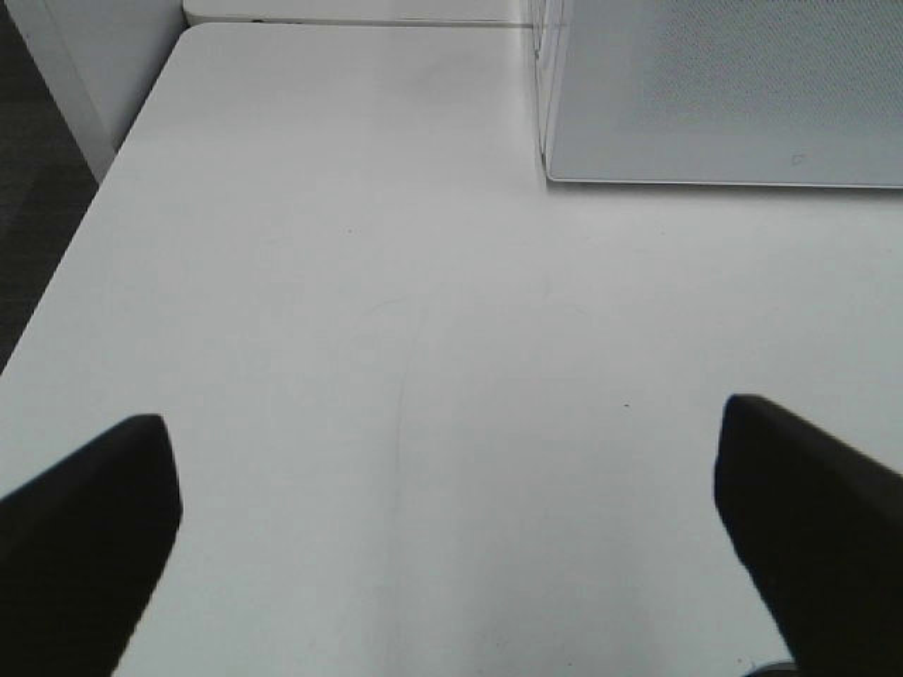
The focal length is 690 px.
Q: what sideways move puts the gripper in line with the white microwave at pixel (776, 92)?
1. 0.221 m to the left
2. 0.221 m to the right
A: 2
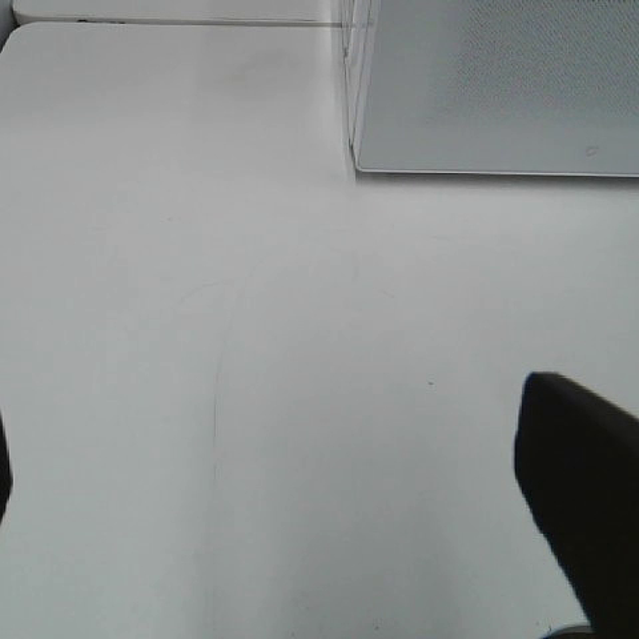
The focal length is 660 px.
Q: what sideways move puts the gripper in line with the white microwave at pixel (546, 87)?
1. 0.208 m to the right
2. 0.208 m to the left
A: 1
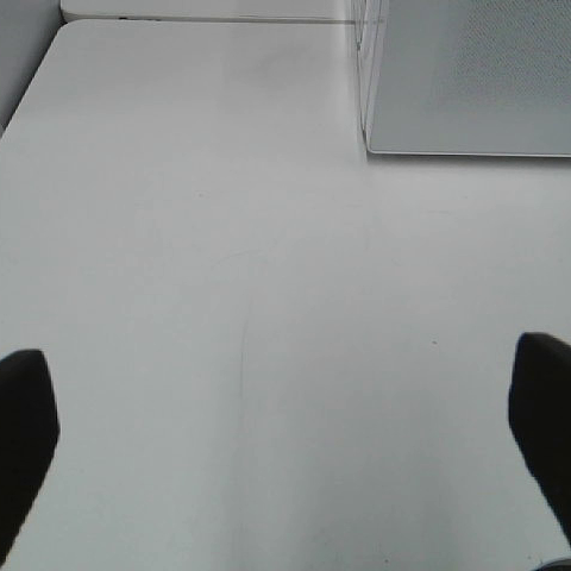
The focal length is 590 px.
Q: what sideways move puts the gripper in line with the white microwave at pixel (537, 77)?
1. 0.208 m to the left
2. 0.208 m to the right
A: 2
